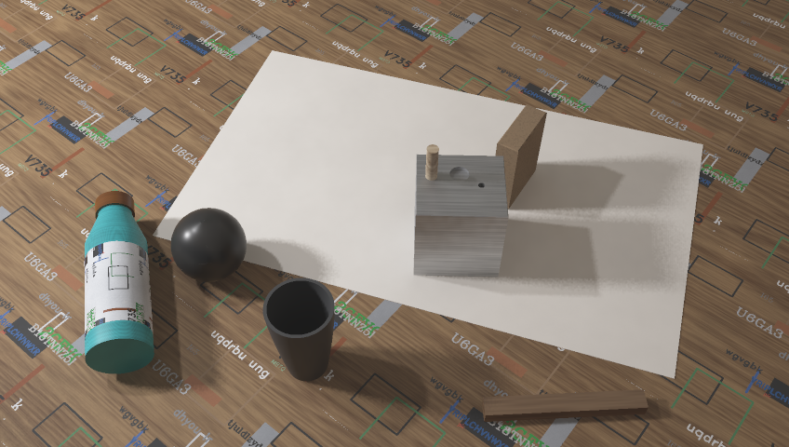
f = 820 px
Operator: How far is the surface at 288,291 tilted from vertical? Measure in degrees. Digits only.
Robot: 4
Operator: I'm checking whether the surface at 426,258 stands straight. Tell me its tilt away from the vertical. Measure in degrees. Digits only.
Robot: 0
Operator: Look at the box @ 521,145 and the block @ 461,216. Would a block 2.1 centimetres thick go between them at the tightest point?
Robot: No.
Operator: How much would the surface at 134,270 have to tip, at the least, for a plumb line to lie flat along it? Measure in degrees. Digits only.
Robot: 45
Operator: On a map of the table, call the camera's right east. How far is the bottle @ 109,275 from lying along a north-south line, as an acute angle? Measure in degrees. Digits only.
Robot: 14
